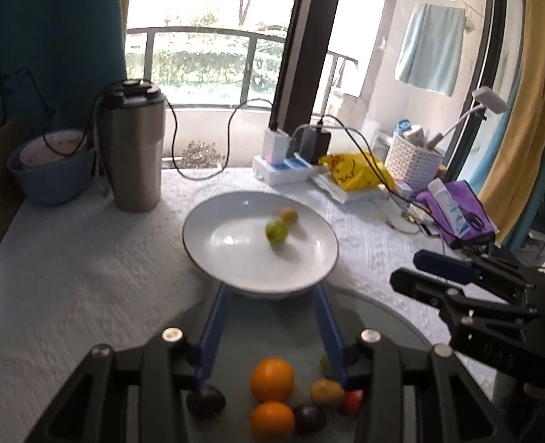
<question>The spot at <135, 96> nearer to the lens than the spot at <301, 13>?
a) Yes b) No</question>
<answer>a) Yes</answer>
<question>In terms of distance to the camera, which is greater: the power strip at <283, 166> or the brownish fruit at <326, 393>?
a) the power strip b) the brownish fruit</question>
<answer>a) the power strip</answer>
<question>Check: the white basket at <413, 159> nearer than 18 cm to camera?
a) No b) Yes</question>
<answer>a) No</answer>
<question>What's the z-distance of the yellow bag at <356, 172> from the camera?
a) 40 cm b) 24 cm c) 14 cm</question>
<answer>a) 40 cm</answer>
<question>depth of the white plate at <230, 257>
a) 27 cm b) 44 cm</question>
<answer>a) 27 cm</answer>
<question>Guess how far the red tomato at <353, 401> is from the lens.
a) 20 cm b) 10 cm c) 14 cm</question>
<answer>c) 14 cm</answer>
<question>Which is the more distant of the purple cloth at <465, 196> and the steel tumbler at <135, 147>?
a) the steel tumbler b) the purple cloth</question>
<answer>b) the purple cloth</answer>
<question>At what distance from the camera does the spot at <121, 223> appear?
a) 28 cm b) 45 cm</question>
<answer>a) 28 cm</answer>
